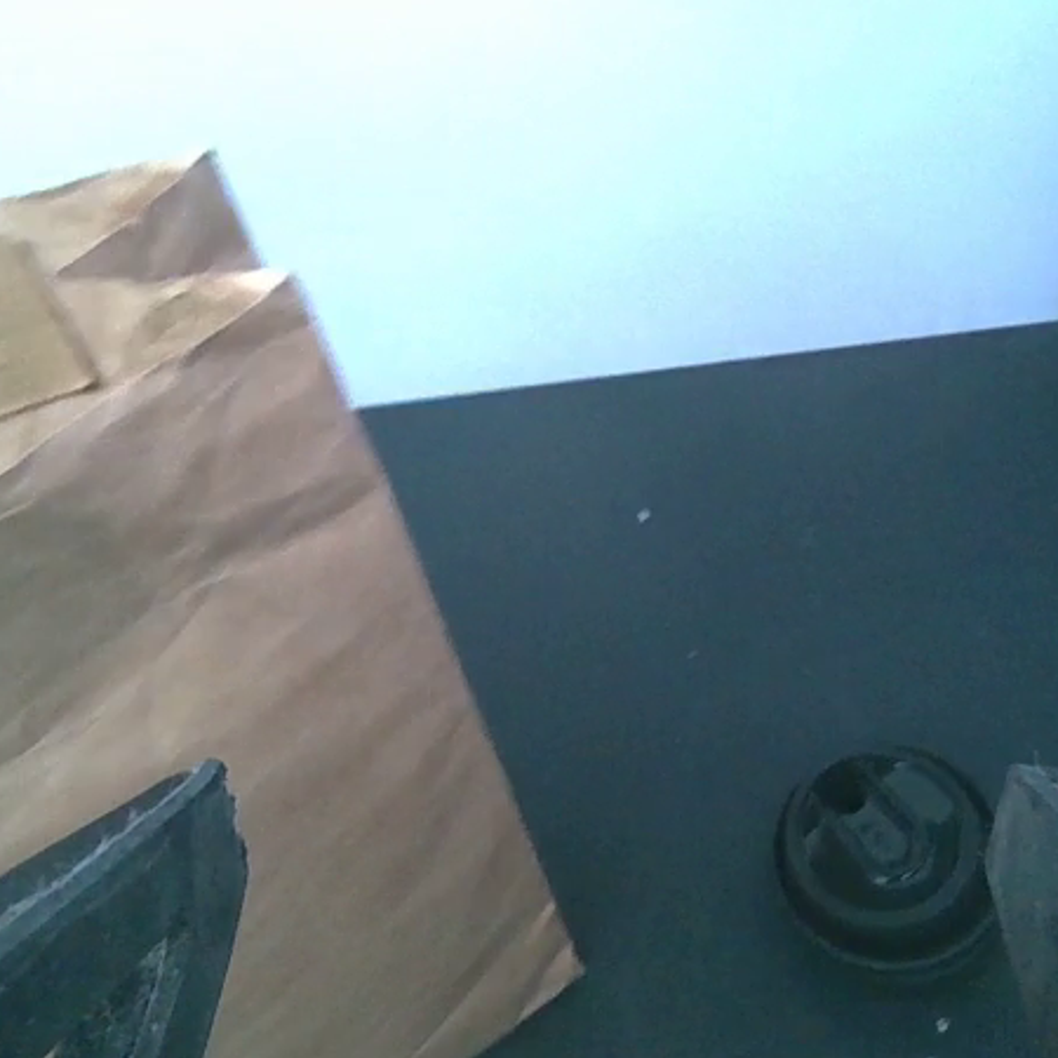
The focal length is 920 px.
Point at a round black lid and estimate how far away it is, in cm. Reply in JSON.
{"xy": [885, 833], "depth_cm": 34.1}
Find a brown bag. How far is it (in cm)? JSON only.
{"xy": [132, 563], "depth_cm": 15.8}
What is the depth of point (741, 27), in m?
0.54
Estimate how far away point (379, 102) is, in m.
0.56
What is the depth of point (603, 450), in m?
0.61
